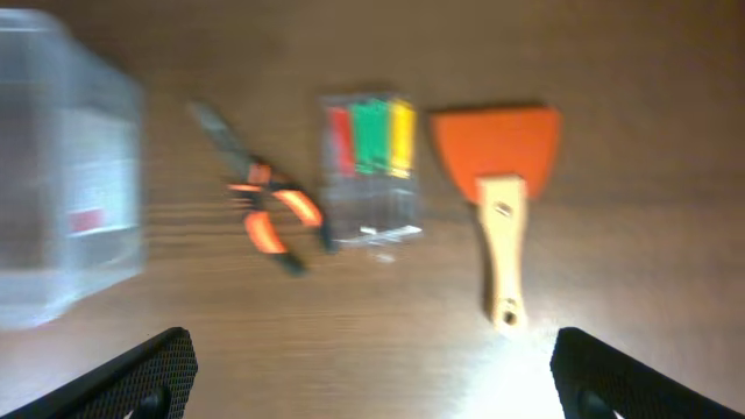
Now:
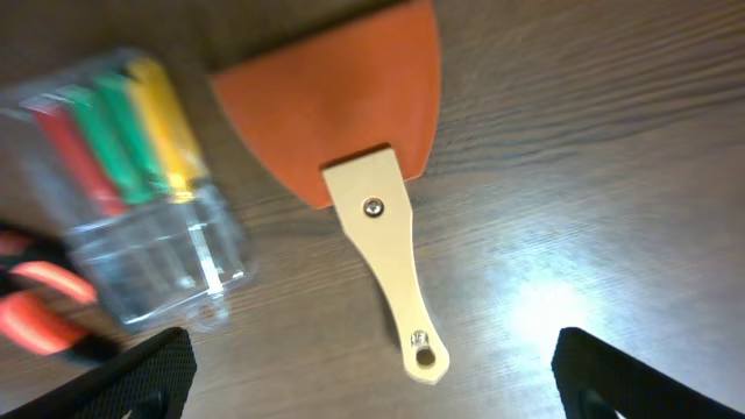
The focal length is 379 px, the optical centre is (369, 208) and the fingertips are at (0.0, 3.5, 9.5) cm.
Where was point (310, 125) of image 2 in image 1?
[479, 154]
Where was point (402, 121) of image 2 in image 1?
[531, 166]
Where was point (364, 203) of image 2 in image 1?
[498, 204]
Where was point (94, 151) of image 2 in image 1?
[354, 138]
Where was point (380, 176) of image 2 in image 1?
[512, 192]
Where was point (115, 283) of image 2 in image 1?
[338, 215]
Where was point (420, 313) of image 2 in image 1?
[515, 287]
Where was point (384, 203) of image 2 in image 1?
[512, 208]
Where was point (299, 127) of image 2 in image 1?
[473, 153]
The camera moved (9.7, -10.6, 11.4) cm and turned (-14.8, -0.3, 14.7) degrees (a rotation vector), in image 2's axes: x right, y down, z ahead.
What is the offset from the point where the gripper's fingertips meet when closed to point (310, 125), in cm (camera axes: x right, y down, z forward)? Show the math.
Match in image 1: (479, 154)
Lens distortion: small
Corrected for the turn = (479, 154) rotated by (14.8, 0.3, -14.7) degrees = (459, 19)
Shift in x = 459 - 310 = 149 px
Pixels from centre = 459 - 369 = 90 px
Depth = (focal length * move right - pixels from centre * move ahead) / shift = (379 * 9.7 - 90 * 11.4) / 149 = (3676.3 - 1026) / 149 = 2650.3 / 149 = 17.8 cm
Right of the camera = (x - centre x) * depth / focal length = (310 - 369) * 17.8 / 379 = -2.8 cm
Down from the camera = (y - centre y) * depth / focal length = (125 - 208) * 17.8 / 379 = -3.9 cm
Offset = (right, down, depth) - fingertips = (-2.8, -3.9, 17.8) - (0.0, 3.5, 9.5) = (-2.8, -7.4, 8.3) cm
Between the fingers? no
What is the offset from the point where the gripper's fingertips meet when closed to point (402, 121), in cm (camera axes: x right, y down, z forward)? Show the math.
Match in image 1: (531, 166)
Lens distortion: small
Corrected for the turn = (531, 166) rotated by (14.8, 0.3, -14.7) degrees = (516, 18)
Shift in x = 516 - 402 = 114 px
Pixels from centre = 516 - 369 = 147 px
Depth = (focal length * move right - pixels from centre * move ahead) / shift = (379 * 9.7 - 147 * 11.4) / 114 = (3676.3 - 1675.8) / 114 = 2000.5 / 114 = 17.5 cm
Right of the camera = (x - centre x) * depth / focal length = (402 - 369) * 17.5 / 379 = 1.5 cm
Down from the camera = (y - centre y) * depth / focal length = (121 - 208) * 17.5 / 379 = -4.0 cm
Offset = (right, down, depth) - fingertips = (1.5, -4.0, 17.5) - (0.0, 3.5, 9.5) = (1.5, -7.5, 8.0) cm
Between the fingers? no
